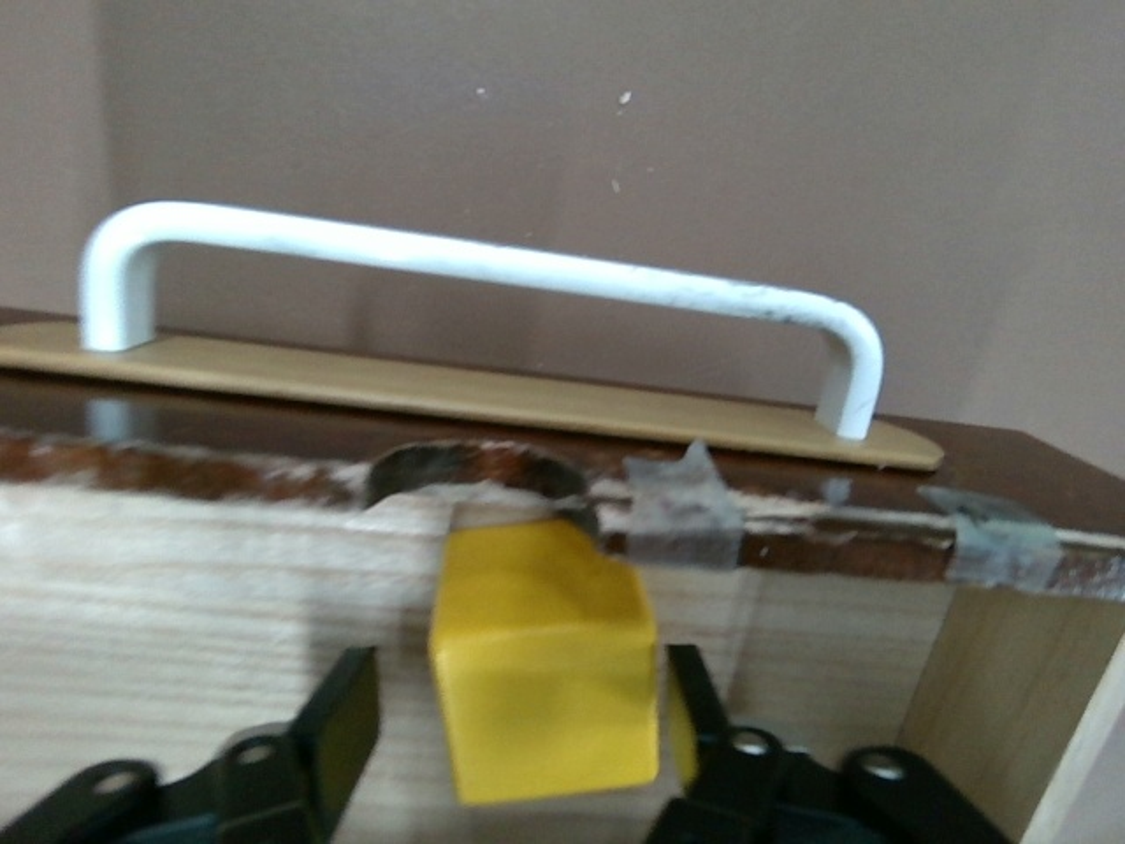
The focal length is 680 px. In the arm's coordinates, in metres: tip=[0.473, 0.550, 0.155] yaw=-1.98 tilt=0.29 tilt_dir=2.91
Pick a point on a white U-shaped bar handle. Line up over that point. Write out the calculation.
White U-shaped bar handle: pixel (118, 259)
Where the gripper would land: (522, 672)
Error right in the image ≈ -0.071 m
Error up in the image ≈ 0.099 m
Image right, in the arm's axes = (cos(yaw), sin(yaw)) = (cos(-1.98), sin(-1.98)) = (-0.398, -0.917)
Image up, in the arm's axes = (-sin(yaw), cos(yaw)) = (0.917, -0.398)
Move = error right * image right + error up * image up = -0.071 * (-0.398, -0.917) + 0.099 * (0.917, -0.398) = (0.119, 0.026) m
Goal = tip + move = (0.473, 0.550) + (0.119, 0.026) = (0.592, 0.576) m
Distance to move = sqrt(0.119^2 + 0.026^2) = 0.122 m
Lined up before the move (within 0.02 m)? 0.122 >= 0.02, so no
